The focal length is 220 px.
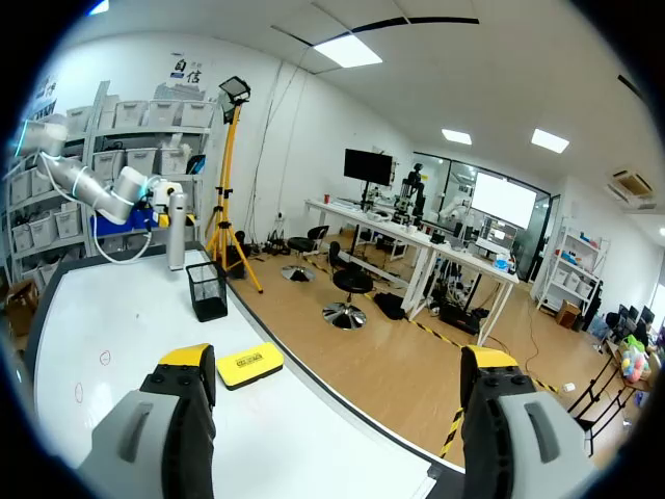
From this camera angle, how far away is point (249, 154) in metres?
2.30

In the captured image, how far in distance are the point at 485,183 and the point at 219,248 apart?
2628 millimetres

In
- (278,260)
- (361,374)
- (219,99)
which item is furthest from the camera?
(278,260)

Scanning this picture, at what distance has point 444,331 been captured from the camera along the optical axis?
71.53 inches

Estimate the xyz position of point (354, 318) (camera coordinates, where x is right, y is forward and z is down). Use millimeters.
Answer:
(139, 1760, 530)

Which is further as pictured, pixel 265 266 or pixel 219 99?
pixel 265 266

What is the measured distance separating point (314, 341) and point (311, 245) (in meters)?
0.95

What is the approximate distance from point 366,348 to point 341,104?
3.56 meters

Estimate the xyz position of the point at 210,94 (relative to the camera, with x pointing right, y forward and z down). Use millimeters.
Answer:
(-1319, 1516, -1658)

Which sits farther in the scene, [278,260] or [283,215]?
[283,215]

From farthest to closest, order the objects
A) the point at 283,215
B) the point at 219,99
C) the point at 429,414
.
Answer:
1. the point at 283,215
2. the point at 219,99
3. the point at 429,414

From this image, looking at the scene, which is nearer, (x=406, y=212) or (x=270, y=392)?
(x=270, y=392)

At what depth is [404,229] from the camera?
6.700ft

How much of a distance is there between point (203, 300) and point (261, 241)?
2585mm

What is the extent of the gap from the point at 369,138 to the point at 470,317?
3592 millimetres

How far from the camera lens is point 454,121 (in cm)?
300.8

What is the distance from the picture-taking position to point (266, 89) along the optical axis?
206.8 centimetres

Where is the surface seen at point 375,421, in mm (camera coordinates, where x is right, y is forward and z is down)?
(59, 268, 263)

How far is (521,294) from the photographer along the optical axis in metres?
3.12

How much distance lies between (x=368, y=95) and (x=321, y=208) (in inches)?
97.01

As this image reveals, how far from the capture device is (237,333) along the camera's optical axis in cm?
38.1

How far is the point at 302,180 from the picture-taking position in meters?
3.06

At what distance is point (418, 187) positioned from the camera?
11.844 ft
